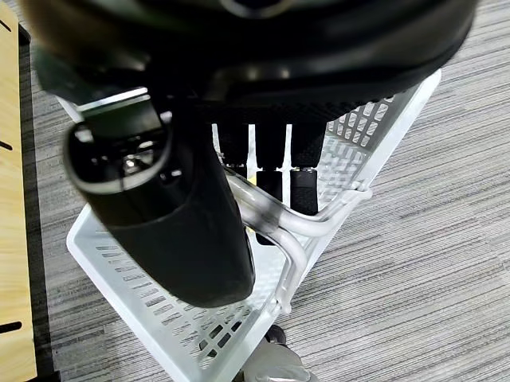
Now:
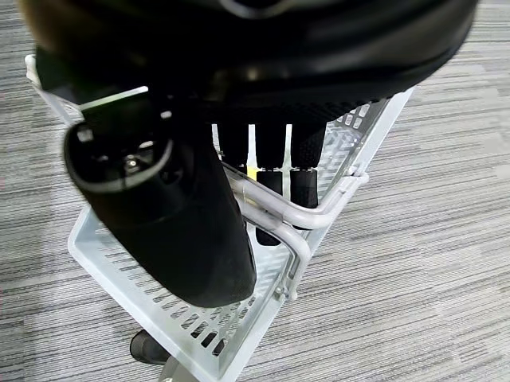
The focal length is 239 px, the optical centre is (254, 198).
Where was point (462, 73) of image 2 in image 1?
[499, 19]
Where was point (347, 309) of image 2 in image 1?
[405, 290]
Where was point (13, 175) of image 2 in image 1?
[71, 201]
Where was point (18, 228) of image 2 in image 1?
hidden
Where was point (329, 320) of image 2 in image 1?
[388, 302]
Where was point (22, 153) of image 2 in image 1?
hidden
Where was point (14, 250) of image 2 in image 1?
hidden
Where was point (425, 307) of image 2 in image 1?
[491, 279]
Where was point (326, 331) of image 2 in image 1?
[386, 313]
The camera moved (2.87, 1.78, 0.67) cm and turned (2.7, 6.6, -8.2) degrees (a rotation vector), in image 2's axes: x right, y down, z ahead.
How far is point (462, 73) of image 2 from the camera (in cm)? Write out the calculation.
In image 1: (499, 19)
Lens distortion: too large to triangulate
Depth by eye ≈ 90.0 cm
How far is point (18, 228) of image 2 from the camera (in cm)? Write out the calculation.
In image 1: hidden, so can't triangulate
Depth by eye ≈ 58.1 cm
